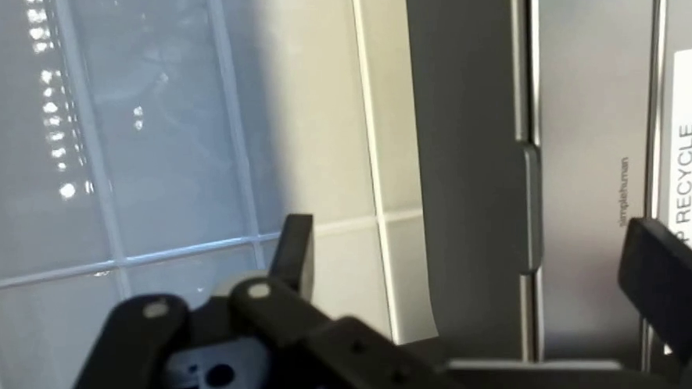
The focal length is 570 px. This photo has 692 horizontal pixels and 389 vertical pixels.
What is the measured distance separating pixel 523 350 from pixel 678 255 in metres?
0.10

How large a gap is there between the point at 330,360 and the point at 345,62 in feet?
1.25

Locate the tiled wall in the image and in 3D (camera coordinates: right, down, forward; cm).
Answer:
(165, 89), at (-13.4, -7.8, 42.7)

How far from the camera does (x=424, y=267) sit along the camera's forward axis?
503 millimetres

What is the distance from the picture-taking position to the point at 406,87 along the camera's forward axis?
18.25 inches

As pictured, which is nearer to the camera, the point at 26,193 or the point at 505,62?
the point at 505,62

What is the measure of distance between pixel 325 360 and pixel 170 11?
0.38 meters

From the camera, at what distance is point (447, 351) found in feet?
1.05

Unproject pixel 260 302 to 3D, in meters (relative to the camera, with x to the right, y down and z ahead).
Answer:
(-0.017, 0.021, 0.113)

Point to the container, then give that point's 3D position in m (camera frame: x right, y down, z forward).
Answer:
(596, 89), at (0.085, -0.036, 0.193)

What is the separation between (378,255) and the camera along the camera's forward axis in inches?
19.31

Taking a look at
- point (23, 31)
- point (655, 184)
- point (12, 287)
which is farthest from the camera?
point (12, 287)

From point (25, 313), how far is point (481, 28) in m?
0.40

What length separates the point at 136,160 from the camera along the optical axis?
0.43m

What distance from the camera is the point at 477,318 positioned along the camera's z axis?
0.26m

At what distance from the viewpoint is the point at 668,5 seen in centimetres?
19.0

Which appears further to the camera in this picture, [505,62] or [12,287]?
[12,287]

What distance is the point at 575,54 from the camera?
0.619 ft

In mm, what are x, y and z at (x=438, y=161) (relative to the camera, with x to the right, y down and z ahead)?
(46, -16, 281)
